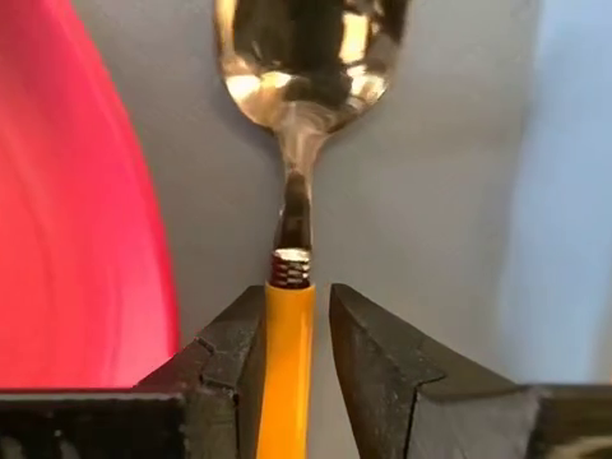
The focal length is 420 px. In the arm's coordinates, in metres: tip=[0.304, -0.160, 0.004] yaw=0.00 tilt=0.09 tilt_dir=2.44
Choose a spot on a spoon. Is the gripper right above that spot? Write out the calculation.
Spoon: at (309, 52)
Going straight down, the gripper lands at: (301, 301)
Offset right in the image ≈ 0.000 m
Offset up in the image ≈ 0.060 m
Image right, in the arm's axes = (cos(yaw), sin(yaw)) = (cos(0.00), sin(0.00)) = (1.000, 0.000)
Image up, in the arm's axes = (-sin(yaw), cos(yaw)) = (0.000, 1.000)
Move = offset right * image right + offset up * image up = 0.000 * (1.000, 0.000) + 0.060 * (0.000, 1.000) = (0.000, 0.060) m
Target = tip + move = (0.304, -0.160) + (0.000, 0.060) = (0.304, -0.100) m
Distance to move = sqrt(0.000^2 + 0.060^2) = 0.060 m
Lined up (within 0.02 m)? 0.060 >= 0.02, so no
